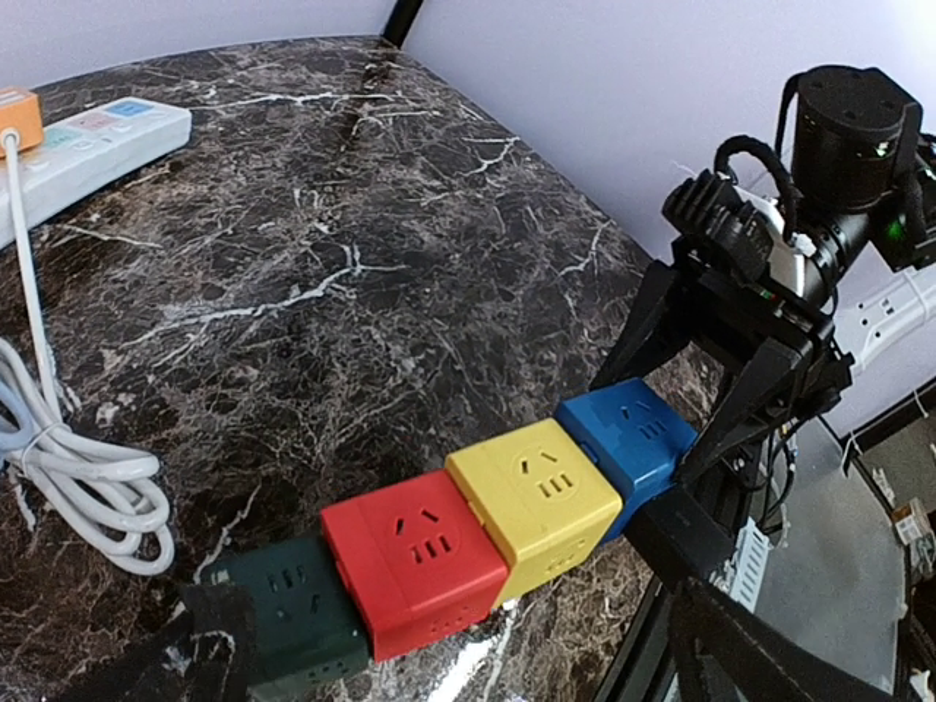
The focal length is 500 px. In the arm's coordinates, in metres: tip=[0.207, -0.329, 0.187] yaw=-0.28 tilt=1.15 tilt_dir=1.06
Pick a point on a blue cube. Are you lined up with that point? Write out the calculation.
Blue cube: pixel (622, 424)
Going straight down, the gripper lands at: (353, 647)
Gap right in the picture ~ 0.109 m
Gap up in the picture ~ 0.100 m
Picture right, in the arm's axes = (cos(yaw), sin(yaw)) = (cos(-0.28), sin(-0.28)) = (0.961, -0.276)
Picture up, in the arm's axes = (-sin(yaw), cos(yaw)) = (0.276, 0.961)
Move = gap right * picture right + gap up * picture up = 0.109 * (0.961, -0.276) + 0.100 * (0.276, 0.961) = (0.132, 0.066) m
New position = tip + move = (0.207, -0.329) + (0.132, 0.066) = (0.339, -0.263) m
Length of the move = sqrt(0.132**2 + 0.066**2) = 0.148 m
Lined up (within 0.02 m)? 0.148 >= 0.02, so no
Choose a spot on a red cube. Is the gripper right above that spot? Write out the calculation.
Red cube: pixel (424, 574)
Going straight down, the gripper lands at: (353, 647)
Gap right in the picture ~ 0.022 m
Gap up in the picture ~ 0.029 m
Picture right, in the arm's axes = (cos(yaw), sin(yaw)) = (cos(-0.28), sin(-0.28)) = (0.961, -0.276)
Picture up, in the arm's axes = (-sin(yaw), cos(yaw)) = (0.276, 0.961)
Move = gap right * picture right + gap up * picture up = 0.022 * (0.961, -0.276) + 0.029 * (0.276, 0.961) = (0.029, 0.022) m
New position = tip + move = (0.207, -0.329) + (0.029, 0.022) = (0.236, -0.307) m
Length of the move = sqrt(0.029**2 + 0.022**2) = 0.036 m
Lined up (within 0.02 m)? 0.036 >= 0.02, so no
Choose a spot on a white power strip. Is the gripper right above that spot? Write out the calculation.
White power strip: pixel (106, 142)
Going straight down, the gripper lands at: (353, 647)
Gap right in the picture ~ -0.210 m
Gap up in the picture ~ 0.258 m
Picture right, in the arm's axes = (cos(yaw), sin(yaw)) = (cos(-0.28), sin(-0.28)) = (0.961, -0.276)
Picture up, in the arm's axes = (-sin(yaw), cos(yaw)) = (0.276, 0.961)
Move = gap right * picture right + gap up * picture up = -0.210 * (0.961, -0.276) + 0.258 * (0.276, 0.961) = (-0.131, 0.306) m
New position = tip + move = (0.207, -0.329) + (-0.131, 0.306) = (0.076, -0.023) m
Length of the move = sqrt((-0.131)**2 + 0.306**2) = 0.333 m
Lined up (within 0.02 m)? 0.333 >= 0.02, so no
